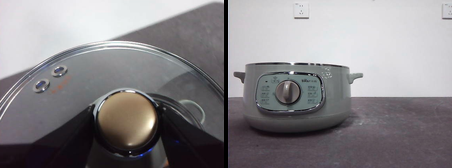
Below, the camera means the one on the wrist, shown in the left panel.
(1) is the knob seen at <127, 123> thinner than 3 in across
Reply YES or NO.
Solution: YES
